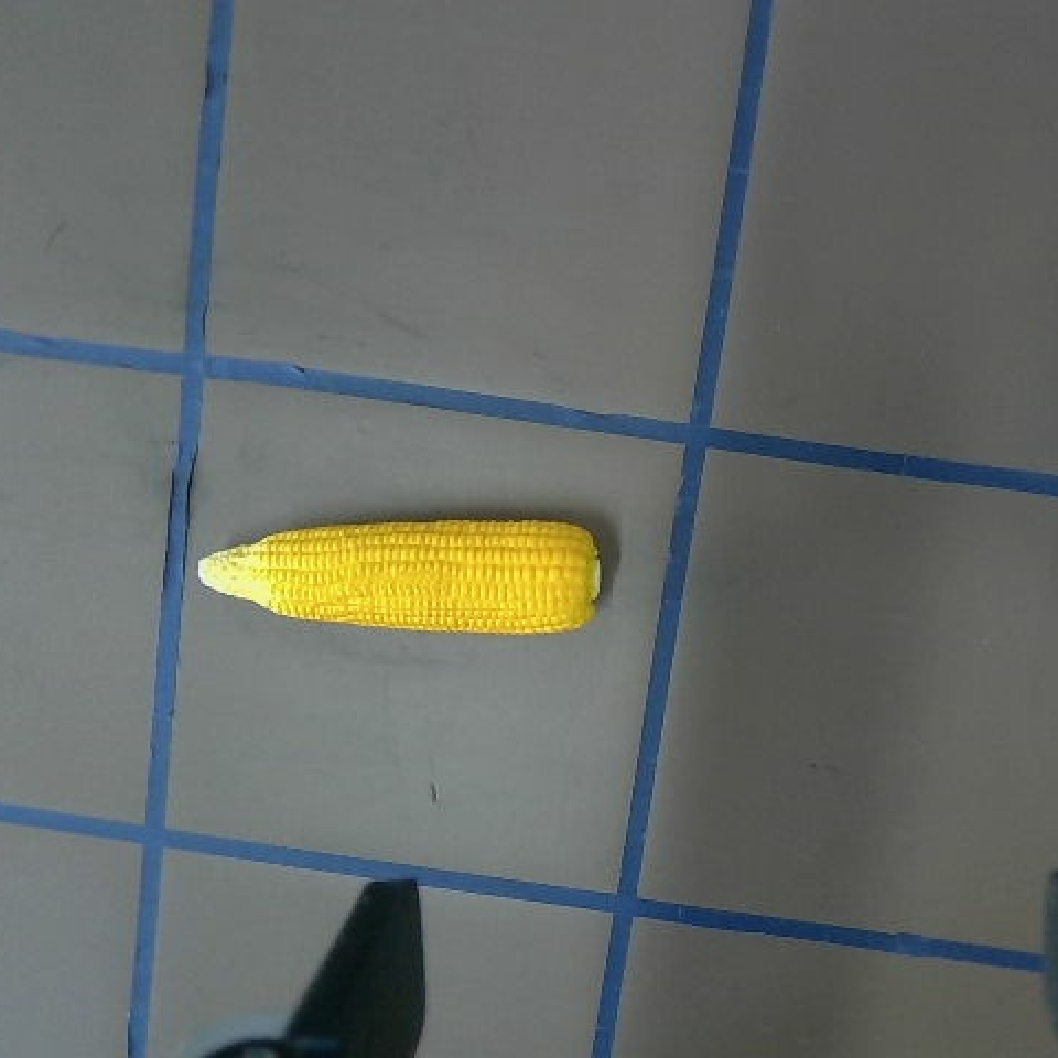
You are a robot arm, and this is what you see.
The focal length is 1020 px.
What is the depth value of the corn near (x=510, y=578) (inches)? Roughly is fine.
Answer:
18 in
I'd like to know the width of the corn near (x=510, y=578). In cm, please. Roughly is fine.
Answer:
5 cm
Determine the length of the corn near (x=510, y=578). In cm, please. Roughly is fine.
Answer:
18 cm
